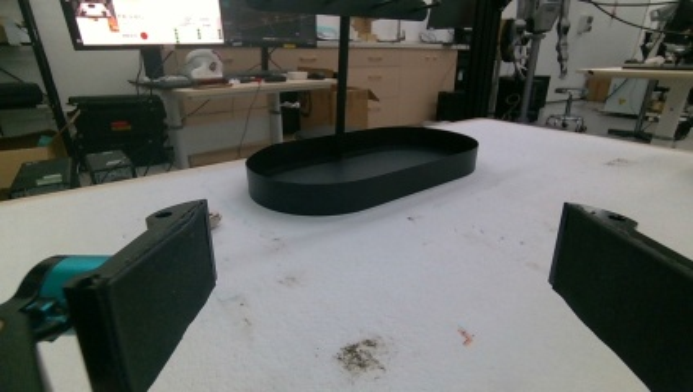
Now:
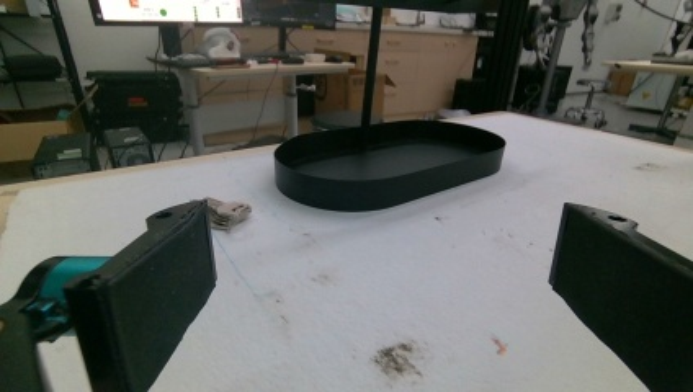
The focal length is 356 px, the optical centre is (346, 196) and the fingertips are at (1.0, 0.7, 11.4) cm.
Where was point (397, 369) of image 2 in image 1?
[361, 365]
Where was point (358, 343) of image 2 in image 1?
[322, 342]
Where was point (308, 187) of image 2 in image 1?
[280, 193]
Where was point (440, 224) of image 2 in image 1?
[412, 224]
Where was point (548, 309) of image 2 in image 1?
[516, 299]
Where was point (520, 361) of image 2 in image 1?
[486, 351]
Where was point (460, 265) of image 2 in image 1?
[430, 261]
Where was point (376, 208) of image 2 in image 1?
[349, 211]
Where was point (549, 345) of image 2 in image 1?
[517, 333]
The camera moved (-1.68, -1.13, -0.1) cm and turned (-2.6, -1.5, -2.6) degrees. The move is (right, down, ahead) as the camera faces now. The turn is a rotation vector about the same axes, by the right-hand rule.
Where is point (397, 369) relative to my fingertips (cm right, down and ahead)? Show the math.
Match in image 1: (361, 365)
Lens distortion: small
Without the rotation = (361, 365) rotated by (2.6, 1.5, 2.6) degrees = (363, 346)
Shift in x = 363 - 397 = -34 px
Pixels from centre = 363 - 346 = 17 px
Depth = (focal length * move right - pixels from centre * move ahead) / shift = (356 * (-1.68) - 17 * (-0.1)) / (-34) = (-598.08 - (-1.7)) / (-34) = -596.38 / (-34) = 17.5 cm
Right of the camera = (x - centre x) * depth / focal length = (397 - 346) * 17.5 / 356 = 2.5 cm
Down from the camera = (y - centre y) * depth / focal length = (369 - 196) * 17.5 / 356 = 8.5 cm
From the fingertips = (right, down, depth) - fingertips = (2.5, 8.5, 17.5) - (1.0, 0.7, 11.4) = (1.5, 7.8, 6.1) cm
Would the fingertips close on that exact spot? no
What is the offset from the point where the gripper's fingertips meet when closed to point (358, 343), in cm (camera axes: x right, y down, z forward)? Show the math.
Match in image 1: (322, 342)
Lens distortion: small
Without the rotation = (322, 342) rotated by (2.6, 1.5, 2.6) degrees = (326, 322)
Shift in x = 326 - 358 = -32 px
Pixels from centre = 326 - 346 = -20 px
Depth = (focal length * move right - pixels from centre * move ahead) / shift = (356 * (-1.68) - (-20) * (-0.1)) / (-32) = (-598.08 - 2) / (-32) = -600.08 / (-32) = 18.8 cm
Right of the camera = (x - centre x) * depth / focal length = (358 - 346) * 18.8 / 356 = 0.6 cm
Down from the camera = (y - centre y) * depth / focal length = (343 - 196) * 18.8 / 356 = 7.8 cm
From the fingertips = (right, down, depth) - fingertips = (0.6, 7.8, 18.8) - (1.0, 0.7, 11.4) = (-0.4, 7.1, 7.4) cm
Would the fingertips close on that exact spot? no
